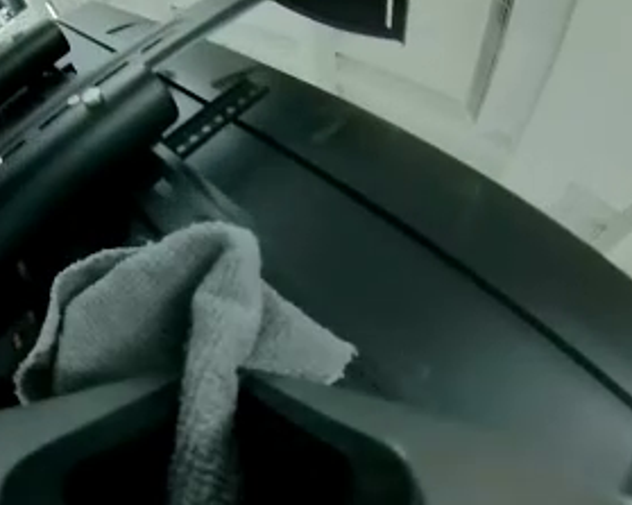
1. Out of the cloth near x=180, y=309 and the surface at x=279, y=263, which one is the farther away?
The surface at x=279, y=263, it's more distant.
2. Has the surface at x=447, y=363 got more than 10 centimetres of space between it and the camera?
yes
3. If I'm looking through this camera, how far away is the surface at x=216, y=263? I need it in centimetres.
10.5 centimetres or so.
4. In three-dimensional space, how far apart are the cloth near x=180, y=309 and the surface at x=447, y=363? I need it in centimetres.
Estimated: 19.8 centimetres.
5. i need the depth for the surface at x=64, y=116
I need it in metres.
About 0.162 metres.
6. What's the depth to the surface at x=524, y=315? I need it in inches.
10.4 inches or so.
